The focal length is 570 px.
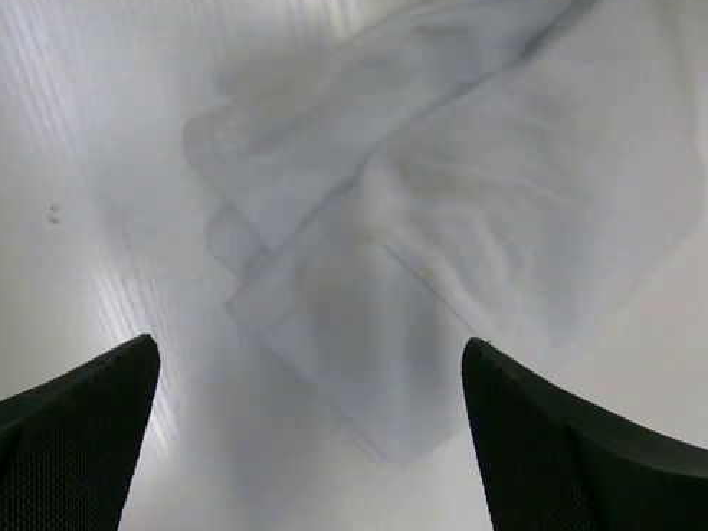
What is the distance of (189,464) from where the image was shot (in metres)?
0.30

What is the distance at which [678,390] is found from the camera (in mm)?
314

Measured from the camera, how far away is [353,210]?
0.26 m

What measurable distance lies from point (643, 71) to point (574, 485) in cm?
22.7

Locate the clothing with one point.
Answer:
[462, 207]

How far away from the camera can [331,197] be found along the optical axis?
25.5 cm

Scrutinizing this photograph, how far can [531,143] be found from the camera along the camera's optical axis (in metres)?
0.26

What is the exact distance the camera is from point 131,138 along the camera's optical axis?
0.24 m

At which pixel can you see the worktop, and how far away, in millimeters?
(30, 121), 232 millimeters

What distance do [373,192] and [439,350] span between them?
3.45 inches

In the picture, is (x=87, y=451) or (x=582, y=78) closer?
(x=87, y=451)

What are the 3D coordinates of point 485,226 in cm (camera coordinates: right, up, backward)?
(6.1, 1.8, -26.5)

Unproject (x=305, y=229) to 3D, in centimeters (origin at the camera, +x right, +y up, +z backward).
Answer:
(-2.2, 1.6, -25.9)

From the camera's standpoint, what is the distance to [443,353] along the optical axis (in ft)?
0.93

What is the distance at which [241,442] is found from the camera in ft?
0.99

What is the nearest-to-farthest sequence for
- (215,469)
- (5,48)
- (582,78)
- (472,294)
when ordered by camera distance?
(5,48)
(582,78)
(472,294)
(215,469)

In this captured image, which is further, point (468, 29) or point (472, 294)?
point (472, 294)

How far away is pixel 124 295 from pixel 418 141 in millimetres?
154

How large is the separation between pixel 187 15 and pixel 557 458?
0.21 metres
